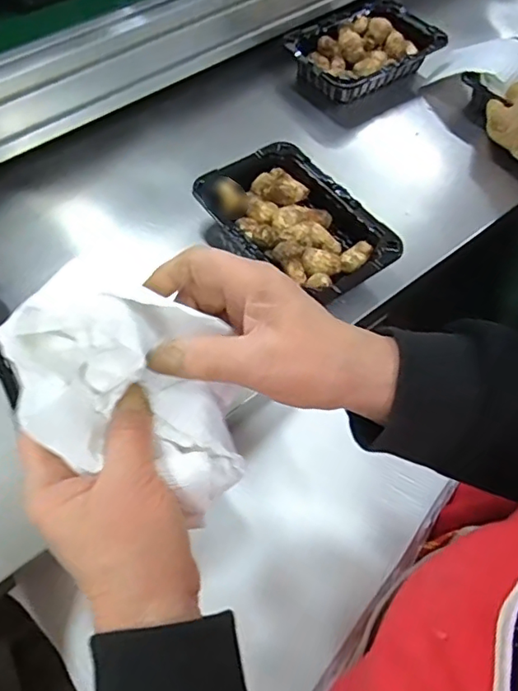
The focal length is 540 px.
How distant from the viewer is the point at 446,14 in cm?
83.5

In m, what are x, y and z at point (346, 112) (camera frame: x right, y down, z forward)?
(0.106, -0.288, 0.652)

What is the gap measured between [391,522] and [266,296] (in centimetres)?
23.4

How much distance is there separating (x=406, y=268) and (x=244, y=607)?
13.34 inches

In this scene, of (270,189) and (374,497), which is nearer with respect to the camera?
(374,497)

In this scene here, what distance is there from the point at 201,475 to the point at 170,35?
0.498m

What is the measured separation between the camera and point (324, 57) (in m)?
0.663

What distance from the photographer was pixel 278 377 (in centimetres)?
27.8

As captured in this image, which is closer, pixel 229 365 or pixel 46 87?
pixel 229 365

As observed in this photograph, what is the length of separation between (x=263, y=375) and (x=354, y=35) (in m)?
0.567

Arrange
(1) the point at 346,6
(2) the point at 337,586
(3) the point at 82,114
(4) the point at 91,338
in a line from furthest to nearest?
1. (1) the point at 346,6
2. (3) the point at 82,114
3. (2) the point at 337,586
4. (4) the point at 91,338

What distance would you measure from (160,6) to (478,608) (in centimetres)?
58.9

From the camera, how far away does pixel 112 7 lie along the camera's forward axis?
1.787ft

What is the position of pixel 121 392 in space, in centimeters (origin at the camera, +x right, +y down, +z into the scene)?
(-7.4, 2.4, 29.2)

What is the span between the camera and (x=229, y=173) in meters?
0.558

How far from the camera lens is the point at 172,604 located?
0.252m

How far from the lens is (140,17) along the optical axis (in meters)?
0.528

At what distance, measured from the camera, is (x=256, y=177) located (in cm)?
54.9

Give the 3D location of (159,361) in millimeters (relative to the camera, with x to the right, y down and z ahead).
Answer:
(-51, 7, 278)

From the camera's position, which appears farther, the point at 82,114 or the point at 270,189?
the point at 82,114

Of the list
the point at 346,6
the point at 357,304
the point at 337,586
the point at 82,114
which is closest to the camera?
the point at 337,586

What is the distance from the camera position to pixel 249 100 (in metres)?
0.632

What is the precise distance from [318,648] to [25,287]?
0.398 metres
